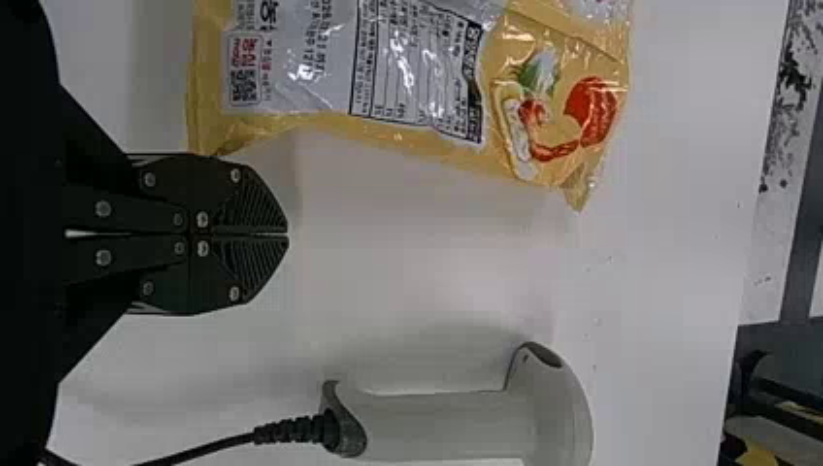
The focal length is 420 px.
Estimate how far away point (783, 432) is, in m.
1.832
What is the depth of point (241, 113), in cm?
16.3
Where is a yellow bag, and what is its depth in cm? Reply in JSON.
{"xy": [427, 66], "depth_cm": 18.0}
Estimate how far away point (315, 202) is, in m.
0.223
